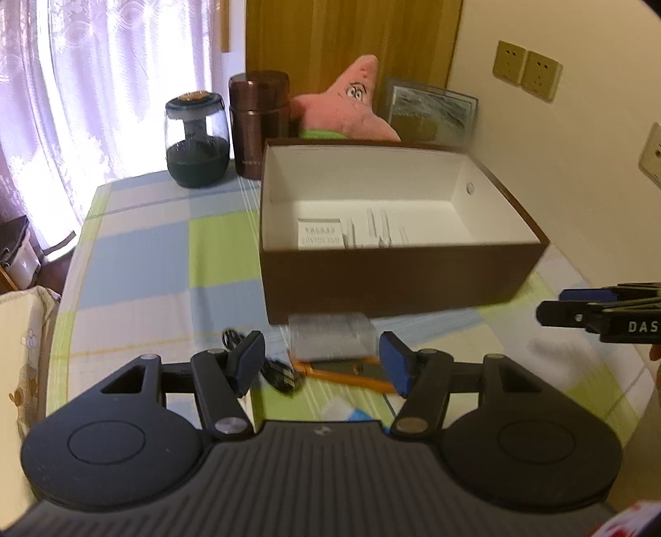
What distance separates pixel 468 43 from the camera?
0.540 metres

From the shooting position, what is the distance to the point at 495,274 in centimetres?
32.6

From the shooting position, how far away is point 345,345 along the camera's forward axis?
0.300m

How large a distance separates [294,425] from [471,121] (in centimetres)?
73.3

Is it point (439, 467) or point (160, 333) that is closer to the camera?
point (439, 467)

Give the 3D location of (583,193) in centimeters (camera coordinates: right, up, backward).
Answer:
(47.7, 12.9, -40.3)

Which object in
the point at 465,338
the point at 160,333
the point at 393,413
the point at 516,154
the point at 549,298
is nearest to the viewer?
the point at 393,413

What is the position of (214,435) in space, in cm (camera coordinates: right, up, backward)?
(-2.4, -3.8, -5.8)

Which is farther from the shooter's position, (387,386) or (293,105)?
(293,105)

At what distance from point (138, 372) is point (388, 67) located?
72.3cm

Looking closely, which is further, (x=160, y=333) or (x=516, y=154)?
(x=516, y=154)

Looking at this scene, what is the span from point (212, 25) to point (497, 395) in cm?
149.7

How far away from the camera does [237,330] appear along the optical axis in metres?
0.333

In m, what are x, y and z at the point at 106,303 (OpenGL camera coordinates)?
(-0.286, -0.052, -0.332)

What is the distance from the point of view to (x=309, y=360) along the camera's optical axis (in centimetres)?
30.3

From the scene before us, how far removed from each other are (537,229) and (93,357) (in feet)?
1.860

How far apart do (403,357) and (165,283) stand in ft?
1.154

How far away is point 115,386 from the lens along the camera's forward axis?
70 mm

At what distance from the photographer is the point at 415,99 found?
597 millimetres

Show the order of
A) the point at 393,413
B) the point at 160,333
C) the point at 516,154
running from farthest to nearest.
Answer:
the point at 516,154 > the point at 160,333 > the point at 393,413

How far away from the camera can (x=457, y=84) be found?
0.626 meters

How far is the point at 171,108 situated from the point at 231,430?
0.521 metres

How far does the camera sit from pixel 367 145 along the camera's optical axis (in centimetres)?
45.0
